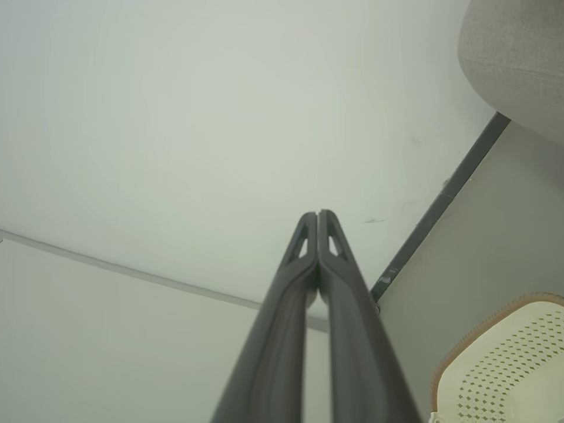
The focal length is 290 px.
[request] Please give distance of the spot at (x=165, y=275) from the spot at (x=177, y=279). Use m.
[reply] about 0.042 meters
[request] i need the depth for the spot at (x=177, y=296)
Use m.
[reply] about 1.043 meters
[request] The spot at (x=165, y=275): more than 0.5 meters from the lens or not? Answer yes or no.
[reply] yes
